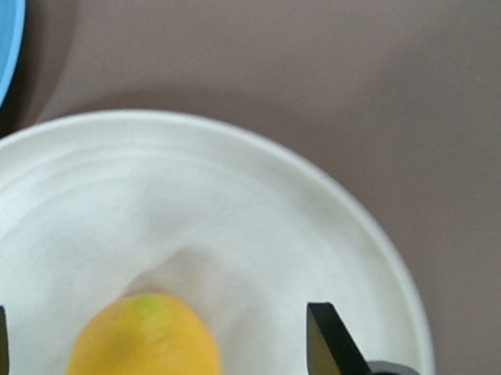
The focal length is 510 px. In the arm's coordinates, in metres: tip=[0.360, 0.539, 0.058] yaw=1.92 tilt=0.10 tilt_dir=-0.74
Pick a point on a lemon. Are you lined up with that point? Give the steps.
Lemon: pixel (144, 369)
Spot straight below the gripper: (174, 251)
Error right in the image ≈ -0.005 m
Error up in the image ≈ -0.024 m
Image right, in the arm's axes = (cos(yaw), sin(yaw)) = (cos(1.92), sin(1.92)) = (-0.342, 0.940)
Image up, in the arm's axes = (-sin(yaw), cos(yaw)) = (-0.940, -0.342)
Move = error right × image right + error up × image up = -0.005 × (-0.342, 0.940) + (-0.024) × (-0.940, -0.342) = (0.024, 0.004) m
New position = tip + move = (0.360, 0.539) + (0.024, 0.004) = (0.384, 0.543) m
Distance to move = √(0.024² + 0.004²) = 0.024 m
Lined up (within 0.02 m)? 0.024 ≥ 0.02, so no
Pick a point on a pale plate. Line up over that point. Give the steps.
Pale plate: pixel (32, 245)
Spot straight below the gripper: (174, 251)
Error right in the image ≈ -0.060 m
Error up in the image ≈ 0.003 m
Image right, in the arm's axes = (cos(yaw), sin(yaw)) = (cos(1.92), sin(1.92)) = (-0.342, 0.940)
Image up, in the arm's axes = (-sin(yaw), cos(yaw)) = (-0.940, -0.342)
Move = error right × image right + error up × image up = -0.060 × (-0.342, 0.940) + 0.003 × (-0.940, -0.342) = (0.018, -0.057) m
New position = tip + move = (0.360, 0.539) + (0.018, -0.057) = (0.378, 0.482) m
Distance to move = √(0.018² + (-0.057)²) = 0.060 m
Already lined up (within 0.02 m)? 0.060 ≥ 0.02, so no
